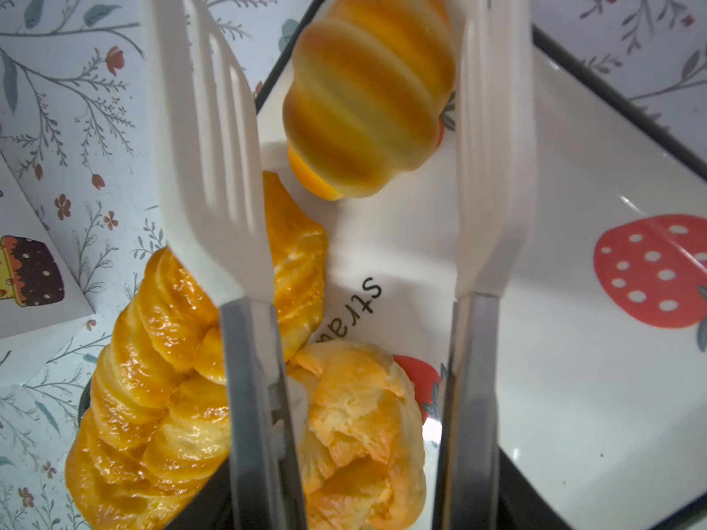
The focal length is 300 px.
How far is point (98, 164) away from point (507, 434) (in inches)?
11.72

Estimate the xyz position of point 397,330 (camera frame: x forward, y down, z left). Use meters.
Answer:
(0.160, 0.033, -0.024)

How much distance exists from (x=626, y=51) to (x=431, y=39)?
0.091 m

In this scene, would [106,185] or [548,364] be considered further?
[106,185]

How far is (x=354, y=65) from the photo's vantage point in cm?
10.2

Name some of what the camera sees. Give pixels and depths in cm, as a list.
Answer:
- braided loaf (162, 367): 17.1 cm
- ridged roll (367, 100): 10.4 cm
- round roll (360, 426): 13.0 cm

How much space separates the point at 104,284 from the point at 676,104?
33.9 cm

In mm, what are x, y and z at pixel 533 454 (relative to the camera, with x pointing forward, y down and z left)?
(148, 90, -91)

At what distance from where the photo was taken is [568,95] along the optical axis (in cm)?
11.5

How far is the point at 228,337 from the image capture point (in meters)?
0.062

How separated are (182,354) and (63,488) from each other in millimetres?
223

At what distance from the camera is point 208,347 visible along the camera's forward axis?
0.152 meters

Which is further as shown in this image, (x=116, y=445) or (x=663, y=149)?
(x=116, y=445)

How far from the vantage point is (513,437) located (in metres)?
0.149

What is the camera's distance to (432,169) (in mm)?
143

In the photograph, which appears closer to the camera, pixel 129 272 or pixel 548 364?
pixel 548 364

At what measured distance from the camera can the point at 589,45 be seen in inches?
4.80

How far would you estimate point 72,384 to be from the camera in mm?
245
